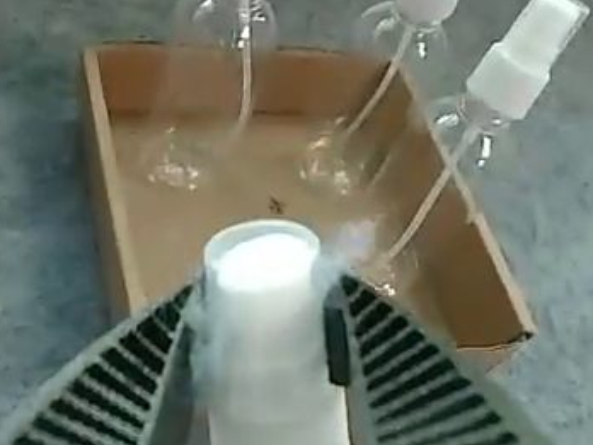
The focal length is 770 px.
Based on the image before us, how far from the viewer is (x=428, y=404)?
0.10 m

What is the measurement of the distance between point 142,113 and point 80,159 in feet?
0.16

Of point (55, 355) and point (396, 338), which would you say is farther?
point (55, 355)

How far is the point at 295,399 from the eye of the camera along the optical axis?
0.403ft

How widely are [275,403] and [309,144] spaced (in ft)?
1.12

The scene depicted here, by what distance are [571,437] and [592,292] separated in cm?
9.2

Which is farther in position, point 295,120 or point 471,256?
point 295,120

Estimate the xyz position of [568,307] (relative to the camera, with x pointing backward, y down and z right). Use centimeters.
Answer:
(-42.9, 4.6, 14.8)

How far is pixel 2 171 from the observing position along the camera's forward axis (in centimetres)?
37.8

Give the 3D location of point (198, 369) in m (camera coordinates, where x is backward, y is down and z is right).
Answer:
(-0.122, 0.023, -0.015)

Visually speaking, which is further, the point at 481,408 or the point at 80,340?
the point at 80,340

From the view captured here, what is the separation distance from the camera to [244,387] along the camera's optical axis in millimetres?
121

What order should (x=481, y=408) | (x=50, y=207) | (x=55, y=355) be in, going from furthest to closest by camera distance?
(x=50, y=207)
(x=55, y=355)
(x=481, y=408)

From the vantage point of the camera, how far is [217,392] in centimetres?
12.3

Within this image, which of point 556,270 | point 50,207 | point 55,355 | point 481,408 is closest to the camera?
point 481,408

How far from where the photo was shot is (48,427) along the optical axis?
9.3 cm

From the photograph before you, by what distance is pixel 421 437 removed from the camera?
0.09 metres

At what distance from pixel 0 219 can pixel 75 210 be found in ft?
0.12

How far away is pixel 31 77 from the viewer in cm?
41.8

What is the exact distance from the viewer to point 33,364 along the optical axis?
32.5 centimetres

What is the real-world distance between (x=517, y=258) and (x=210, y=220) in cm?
17.3

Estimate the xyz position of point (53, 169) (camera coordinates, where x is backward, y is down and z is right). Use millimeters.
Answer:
(-387, -27, -124)

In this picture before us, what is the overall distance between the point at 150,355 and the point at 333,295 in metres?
0.03
